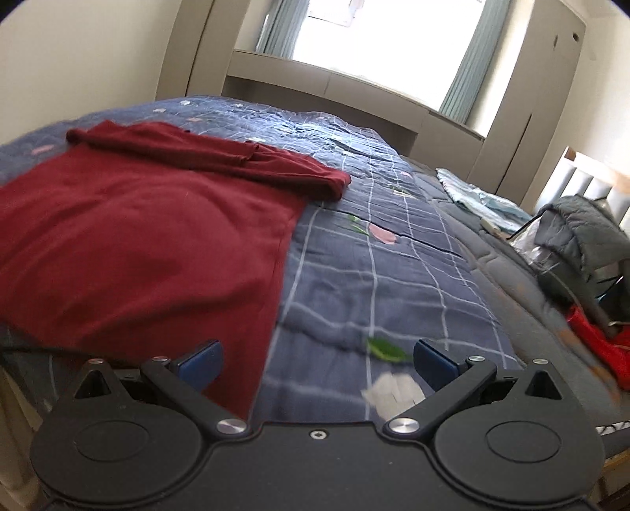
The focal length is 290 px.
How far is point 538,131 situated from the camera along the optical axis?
5.153ft

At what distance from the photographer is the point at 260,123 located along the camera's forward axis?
870mm

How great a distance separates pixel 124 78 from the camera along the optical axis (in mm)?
1247

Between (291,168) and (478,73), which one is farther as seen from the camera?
(478,73)

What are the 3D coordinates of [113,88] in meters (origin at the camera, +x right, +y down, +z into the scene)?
(-1.253, -1.105, 1.199)

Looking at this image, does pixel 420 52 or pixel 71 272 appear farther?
pixel 420 52

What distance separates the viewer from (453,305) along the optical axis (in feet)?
0.863

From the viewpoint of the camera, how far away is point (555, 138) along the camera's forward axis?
1.526 m

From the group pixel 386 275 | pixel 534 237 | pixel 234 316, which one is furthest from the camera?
pixel 534 237

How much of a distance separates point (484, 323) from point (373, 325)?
0.417 feet

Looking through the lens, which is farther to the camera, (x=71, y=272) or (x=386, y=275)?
(x=386, y=275)

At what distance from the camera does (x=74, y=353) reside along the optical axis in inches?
4.71

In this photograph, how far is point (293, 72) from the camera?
161.2 cm

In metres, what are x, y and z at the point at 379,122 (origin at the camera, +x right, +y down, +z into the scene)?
(0.421, -1.024, 1.836)

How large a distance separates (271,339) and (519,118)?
2321mm

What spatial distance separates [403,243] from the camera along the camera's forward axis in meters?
0.378

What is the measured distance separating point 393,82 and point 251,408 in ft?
8.498

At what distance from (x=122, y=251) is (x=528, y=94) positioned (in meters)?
2.431

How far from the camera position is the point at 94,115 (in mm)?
530

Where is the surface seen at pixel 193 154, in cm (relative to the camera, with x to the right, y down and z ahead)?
(-18.2, -16.7, 37.5)

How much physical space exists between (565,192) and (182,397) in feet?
6.079

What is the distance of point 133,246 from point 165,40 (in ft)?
7.325

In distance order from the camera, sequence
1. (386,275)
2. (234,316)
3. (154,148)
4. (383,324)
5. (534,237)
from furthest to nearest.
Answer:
(534,237)
(154,148)
(386,275)
(383,324)
(234,316)
